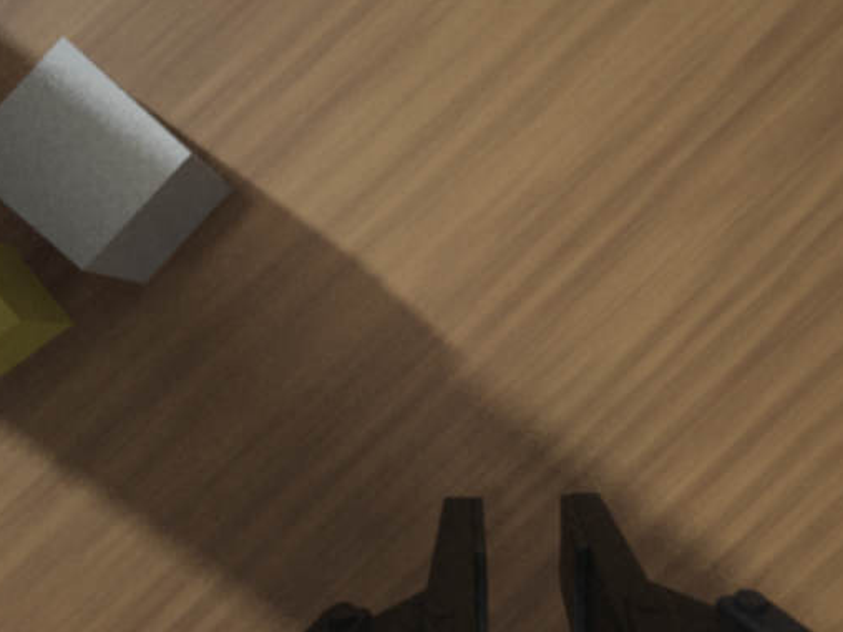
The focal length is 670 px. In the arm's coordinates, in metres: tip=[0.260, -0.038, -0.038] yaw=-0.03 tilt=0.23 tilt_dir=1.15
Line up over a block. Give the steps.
Block: at (92, 168)
Going straight down, the gripper lands at: (499, 500)
Offset right in the picture ≈ -0.088 m
Offset up in the picture ≈ 0.082 m
Picture right, in the arm's axes = (cos(yaw), sin(yaw)) = (cos(-0.03), sin(-0.03)) = (1.000, -0.030)
Picture up, in the arm's axes = (-sin(yaw), cos(yaw)) = (0.030, 1.000)
Move = offset right × picture right + offset up × picture up = -0.088 × (1.000, -0.030) + 0.082 × (0.030, 1.000) = (-0.086, 0.085) m
Target = tip + move = (0.260, -0.038) + (-0.086, 0.085) = (0.174, 0.047) m
Distance to move = √((-0.086)² + 0.085²) = 0.121 m
Lined up before moving (within 0.02 m)? 0.121 ≥ 0.02, so no
